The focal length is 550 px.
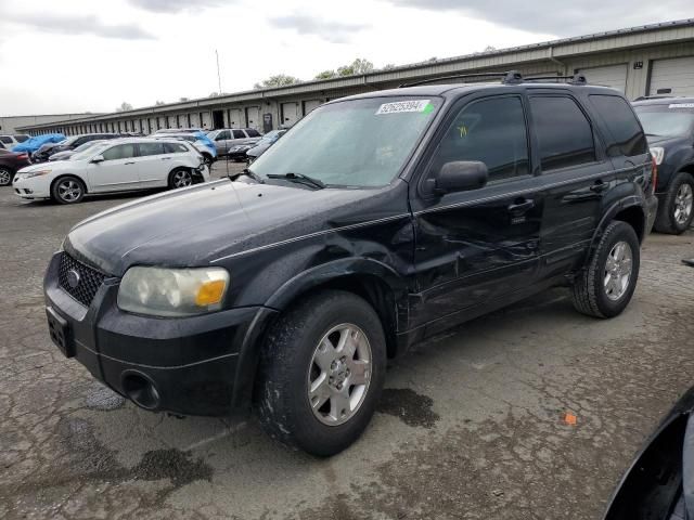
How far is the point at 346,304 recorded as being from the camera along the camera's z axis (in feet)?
8.81

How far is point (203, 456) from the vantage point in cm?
286

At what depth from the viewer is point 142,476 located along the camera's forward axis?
8.84 feet

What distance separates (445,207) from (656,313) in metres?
2.75

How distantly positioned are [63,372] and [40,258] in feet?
14.1

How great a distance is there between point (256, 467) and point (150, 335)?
3.06 ft

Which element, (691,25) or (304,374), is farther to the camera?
(691,25)

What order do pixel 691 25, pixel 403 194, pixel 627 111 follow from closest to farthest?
pixel 403 194, pixel 627 111, pixel 691 25

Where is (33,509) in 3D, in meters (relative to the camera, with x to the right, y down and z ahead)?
(-1.40, 1.11, 2.47)

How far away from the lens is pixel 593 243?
4285 mm

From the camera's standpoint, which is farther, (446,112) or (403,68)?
(403,68)

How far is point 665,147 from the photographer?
788 cm

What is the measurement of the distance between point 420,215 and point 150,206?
5.10 feet

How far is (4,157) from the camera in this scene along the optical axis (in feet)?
62.3

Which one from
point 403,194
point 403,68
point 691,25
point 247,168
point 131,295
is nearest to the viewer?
point 131,295

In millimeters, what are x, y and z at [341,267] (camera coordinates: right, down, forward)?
(-29, 34, 2650)

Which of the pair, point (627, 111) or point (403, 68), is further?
point (403, 68)

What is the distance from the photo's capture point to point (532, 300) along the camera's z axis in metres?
5.18

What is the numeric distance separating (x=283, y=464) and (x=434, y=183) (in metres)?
1.68

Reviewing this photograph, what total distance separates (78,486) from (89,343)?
2.30ft

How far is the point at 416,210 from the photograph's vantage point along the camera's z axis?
3004 millimetres

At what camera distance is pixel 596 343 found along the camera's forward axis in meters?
4.14

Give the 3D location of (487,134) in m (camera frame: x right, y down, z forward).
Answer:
(0.88, -0.79, 3.49)
